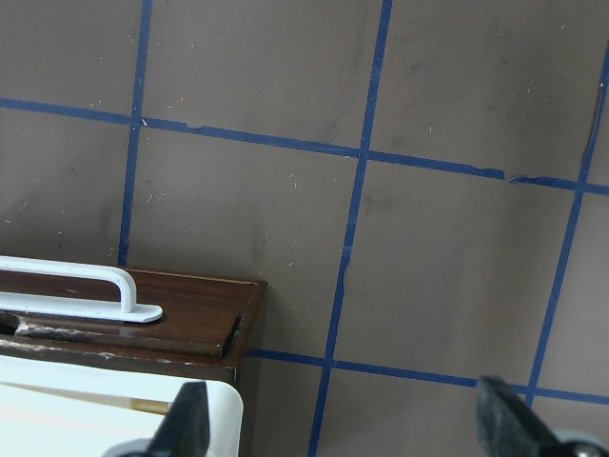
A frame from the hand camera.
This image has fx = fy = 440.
Input: Depth estimate for the surface at (384, 35), please. Round it. Say it as you would aloud.
Output: Forty-five centimetres
Input: How far away does the surface at (440, 205) sit from the point where this was shot? Round it. Say it as you would aloud.
Output: Forty-eight centimetres
Input: Out of the surface at (261, 186) and the surface at (179, 415), which is closer in?
Output: The surface at (179, 415)
